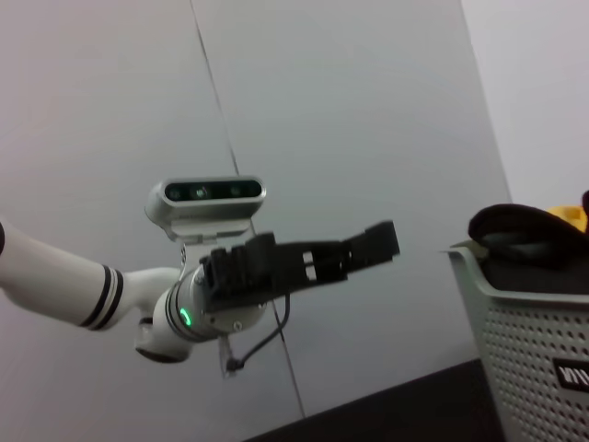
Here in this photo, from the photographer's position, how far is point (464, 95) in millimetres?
825

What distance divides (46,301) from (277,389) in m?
0.392

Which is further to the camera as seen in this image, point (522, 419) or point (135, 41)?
point (135, 41)

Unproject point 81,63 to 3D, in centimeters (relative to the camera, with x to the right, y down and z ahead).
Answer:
(-27.0, -19.6, 69.4)

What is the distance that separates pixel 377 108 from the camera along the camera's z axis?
2.590 ft

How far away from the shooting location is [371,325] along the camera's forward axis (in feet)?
2.521

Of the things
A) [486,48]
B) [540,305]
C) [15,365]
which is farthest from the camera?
[486,48]

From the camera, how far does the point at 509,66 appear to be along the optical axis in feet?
2.552

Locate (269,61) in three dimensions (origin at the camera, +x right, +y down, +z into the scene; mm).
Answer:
(-42, -217, 752)

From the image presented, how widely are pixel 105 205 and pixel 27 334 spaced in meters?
0.180

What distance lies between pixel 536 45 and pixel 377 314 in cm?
40.8

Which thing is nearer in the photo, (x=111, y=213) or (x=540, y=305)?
(x=540, y=305)

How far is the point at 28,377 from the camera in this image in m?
0.679

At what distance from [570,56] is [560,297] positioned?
1.407 ft

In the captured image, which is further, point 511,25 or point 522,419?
point 511,25

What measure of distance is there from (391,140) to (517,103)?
0.588ft

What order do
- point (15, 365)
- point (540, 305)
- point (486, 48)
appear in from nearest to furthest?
point (540, 305), point (15, 365), point (486, 48)

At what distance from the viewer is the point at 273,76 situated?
2.470ft

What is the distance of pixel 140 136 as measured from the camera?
0.709 meters

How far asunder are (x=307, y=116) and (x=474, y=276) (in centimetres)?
38.1

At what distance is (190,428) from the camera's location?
0.720 meters

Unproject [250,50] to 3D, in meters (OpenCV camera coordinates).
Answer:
(-0.066, -0.230, 0.746)

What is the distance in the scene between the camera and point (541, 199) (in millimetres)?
778
